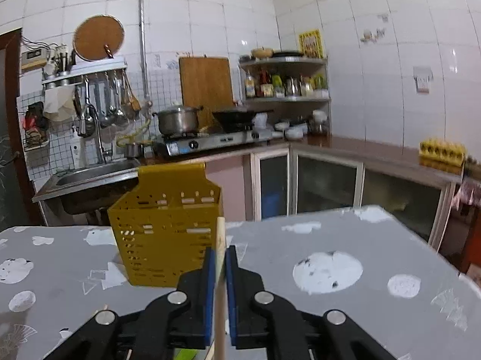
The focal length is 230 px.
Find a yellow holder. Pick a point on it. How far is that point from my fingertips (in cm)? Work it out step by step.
Where the fingertips would meet: pixel (220, 255), depth ≈ 12.9 cm
Yellow holder: pixel (164, 222), depth ≈ 28.7 cm
Forward = object depth − fingertip depth = 28.7 − 12.9 = 15.8 cm
Right of the fingertips ≈ -7.0 cm
Down from the fingertips ≈ 0.3 cm
Total distance = √(forward² + right² + down²) = √(15.8² + (-7.0)² + 0.3²) = 17.3 cm
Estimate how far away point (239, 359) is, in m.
0.200
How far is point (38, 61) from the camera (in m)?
1.019
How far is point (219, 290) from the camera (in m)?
0.110
